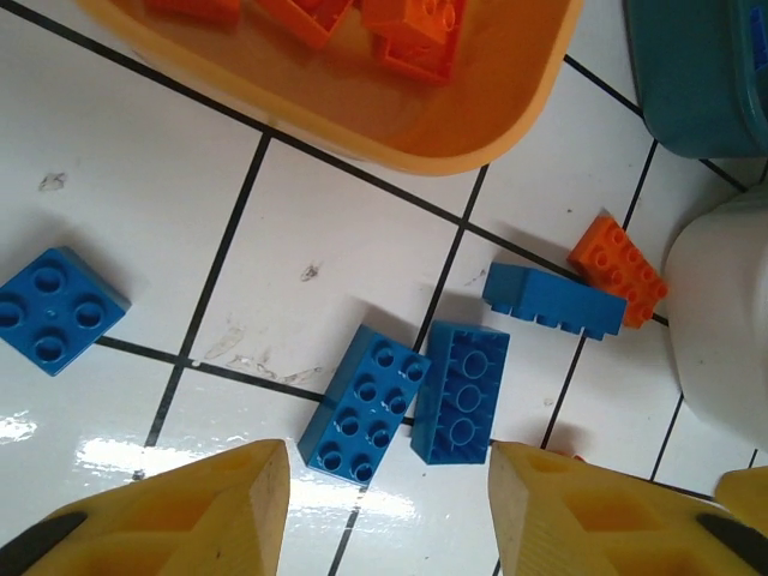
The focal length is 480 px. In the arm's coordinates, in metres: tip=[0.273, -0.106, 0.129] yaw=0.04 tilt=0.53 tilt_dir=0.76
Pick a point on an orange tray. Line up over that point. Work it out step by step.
Orange tray: pixel (334, 99)
Going straight down, the gripper lands at: (273, 338)
Error right in the picture ≈ 0.026 m
Error up in the picture ≈ 0.100 m
Picture right, in the arm's axes = (cos(yaw), sin(yaw)) = (cos(0.04), sin(0.04)) = (0.999, 0.040)
Picture up, in the arm's axes = (-sin(yaw), cos(yaw)) = (-0.040, 0.999)
Move = error right × picture right + error up × picture up = 0.026 × (0.999, 0.040) + 0.100 × (-0.040, 0.999) = (0.022, 0.101) m
New position = tip + move = (0.273, -0.106) + (0.022, 0.101) = (0.295, -0.005) m
Distance to move = √(0.022² + 0.101²) = 0.103 m
Already lined up (within 0.02 m)? 0.103 ≥ 0.02, so no
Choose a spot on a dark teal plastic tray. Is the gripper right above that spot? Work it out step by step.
Dark teal plastic tray: pixel (700, 51)
Going straight down, the gripper lands at: (273, 338)
Error right in the picture ≈ 0.185 m
Error up in the picture ≈ 0.127 m
Picture right, in the arm's axes = (cos(yaw), sin(yaw)) = (cos(0.04), sin(0.04)) = (0.999, 0.040)
Picture up, in the arm's axes = (-sin(yaw), cos(yaw)) = (-0.040, 0.999)
Move = error right × picture right + error up × picture up = 0.185 × (0.999, 0.040) + 0.127 × (-0.040, 0.999) = (0.180, 0.134) m
New position = tip + move = (0.273, -0.106) + (0.180, 0.134) = (0.453, 0.028) m
Distance to move = √(0.180² + 0.134²) = 0.224 m
Lined up (within 0.02 m)? 0.224 ≥ 0.02, so no
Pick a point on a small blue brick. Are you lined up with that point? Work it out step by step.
Small blue brick: pixel (57, 305)
Going straight down, the gripper lands at: (273, 338)
Error right in the picture ≈ -0.074 m
Error up in the picture ≈ 0.021 m
Picture right, in the arm's axes = (cos(yaw), sin(yaw)) = (cos(0.04), sin(0.04)) = (0.999, 0.040)
Picture up, in the arm's axes = (-sin(yaw), cos(yaw)) = (-0.040, 0.999)
Move = error right × picture right + error up × picture up = -0.074 × (0.999, 0.040) + 0.021 × (-0.040, 0.999) = (-0.075, 0.018) m
New position = tip + move = (0.273, -0.106) + (-0.075, 0.018) = (0.198, -0.088) m
Distance to move = √((-0.075)² + 0.018²) = 0.077 m
Lined up (within 0.02 m)? 0.077 ≥ 0.02, so no
